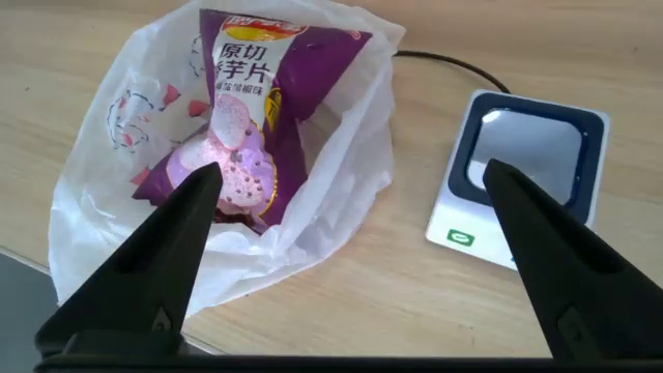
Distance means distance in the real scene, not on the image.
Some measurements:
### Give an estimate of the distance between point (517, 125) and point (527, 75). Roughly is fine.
152 millimetres

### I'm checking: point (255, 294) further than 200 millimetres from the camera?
Yes

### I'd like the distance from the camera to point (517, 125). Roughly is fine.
250 millimetres

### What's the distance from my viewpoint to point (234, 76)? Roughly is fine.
244 millimetres

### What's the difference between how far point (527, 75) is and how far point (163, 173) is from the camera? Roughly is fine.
89 millimetres

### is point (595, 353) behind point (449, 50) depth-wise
No

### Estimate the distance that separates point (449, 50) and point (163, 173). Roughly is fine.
335 millimetres

